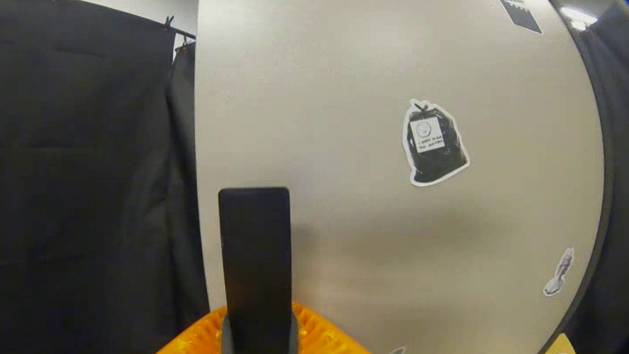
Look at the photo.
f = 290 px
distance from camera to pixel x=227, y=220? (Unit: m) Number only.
0.116
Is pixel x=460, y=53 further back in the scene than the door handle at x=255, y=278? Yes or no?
Yes.
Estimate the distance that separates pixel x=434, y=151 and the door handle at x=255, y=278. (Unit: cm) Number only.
12.9
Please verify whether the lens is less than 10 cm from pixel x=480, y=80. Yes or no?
No.
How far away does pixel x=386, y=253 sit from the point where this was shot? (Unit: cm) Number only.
16.2
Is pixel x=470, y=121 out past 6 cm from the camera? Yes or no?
Yes.
